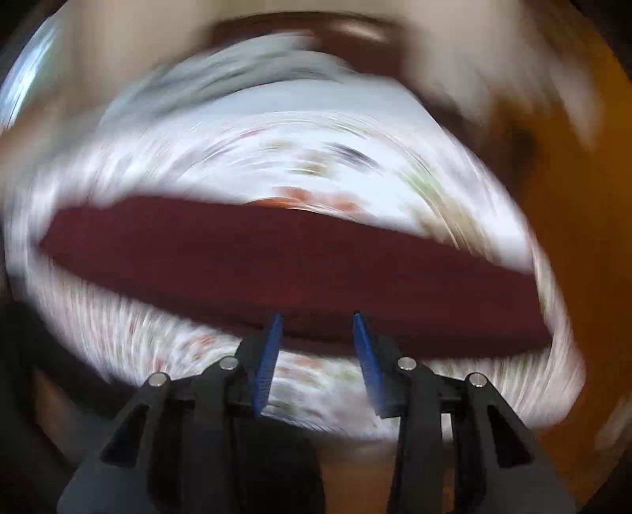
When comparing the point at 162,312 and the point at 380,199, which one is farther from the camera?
the point at 380,199

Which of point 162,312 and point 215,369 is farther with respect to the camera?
point 162,312

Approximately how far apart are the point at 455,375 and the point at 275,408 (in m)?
0.16

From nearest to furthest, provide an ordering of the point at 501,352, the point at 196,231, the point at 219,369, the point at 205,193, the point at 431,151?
the point at 219,369, the point at 501,352, the point at 196,231, the point at 205,193, the point at 431,151

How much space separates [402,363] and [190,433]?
73mm

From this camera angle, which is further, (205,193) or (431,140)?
(431,140)

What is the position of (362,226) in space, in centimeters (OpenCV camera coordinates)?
(4.9, -3.6, 26.5)

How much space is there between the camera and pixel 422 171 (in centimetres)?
37.2

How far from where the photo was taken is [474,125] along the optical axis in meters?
1.54

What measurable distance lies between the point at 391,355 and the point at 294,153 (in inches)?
15.89

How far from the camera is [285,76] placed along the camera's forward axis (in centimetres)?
105.8

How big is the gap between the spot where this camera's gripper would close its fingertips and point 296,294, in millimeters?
81

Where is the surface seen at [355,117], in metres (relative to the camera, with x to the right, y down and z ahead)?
(0.103, -0.390, 0.579)

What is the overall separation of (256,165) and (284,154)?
0.192 ft

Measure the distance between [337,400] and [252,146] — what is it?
0.47m

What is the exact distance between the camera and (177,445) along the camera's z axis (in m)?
0.04

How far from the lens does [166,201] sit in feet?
0.98

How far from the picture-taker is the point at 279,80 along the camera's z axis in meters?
1.06

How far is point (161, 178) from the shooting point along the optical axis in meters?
0.40

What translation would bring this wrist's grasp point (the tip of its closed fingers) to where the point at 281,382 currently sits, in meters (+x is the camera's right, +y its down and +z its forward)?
(-0.030, 0.061, 0.044)

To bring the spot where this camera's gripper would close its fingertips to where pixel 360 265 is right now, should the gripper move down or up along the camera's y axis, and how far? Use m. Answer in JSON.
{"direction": "up", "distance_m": 0.031}

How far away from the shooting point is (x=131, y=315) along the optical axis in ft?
0.67

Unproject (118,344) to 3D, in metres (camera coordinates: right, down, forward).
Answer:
(-0.218, 0.093, 0.186)

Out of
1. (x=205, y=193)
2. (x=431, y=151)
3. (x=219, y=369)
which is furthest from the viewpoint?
(x=431, y=151)

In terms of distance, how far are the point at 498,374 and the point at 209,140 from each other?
711 mm

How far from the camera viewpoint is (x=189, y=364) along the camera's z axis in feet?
0.59

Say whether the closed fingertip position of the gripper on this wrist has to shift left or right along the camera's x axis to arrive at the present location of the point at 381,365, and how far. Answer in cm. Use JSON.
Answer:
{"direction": "right", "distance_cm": 2.3}
